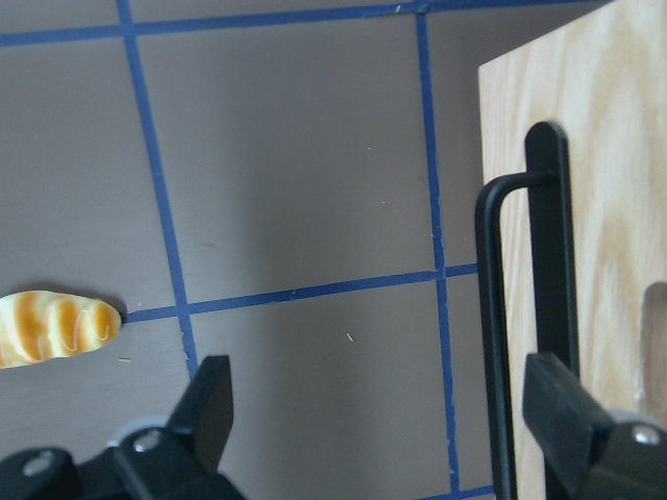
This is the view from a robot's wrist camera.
Operator: camera distance: pixel x=494, y=446 less than pixel x=250, y=131?
Robot: yes
Operator: Report the depth value at pixel x=399, y=59. Tell me briefly.
Robot: Around 42.0 centimeters.
Operator: How far do you reckon pixel x=494, y=446 is from pixel x=443, y=188? Tell me briefly.
Robot: Straight line: 26.8 centimeters.
Operator: Pixel x=509, y=389 and pixel x=414, y=148: which of them is farther from the lens? Tell me briefly.
Robot: Looks like pixel x=414, y=148.
Operator: How far back from the lens is pixel x=443, y=188? Tell me briefly.
Robot: 44.5 centimeters.
Operator: Depth of pixel x=609, y=336 from the viewer? Tell me briefly.
Robot: That's 22.5 centimeters.
Operator: What's the 3D distance pixel x=250, y=131 to pixel x=609, y=336? Tell me briefly.
Robot: It comes to 31.0 centimeters.
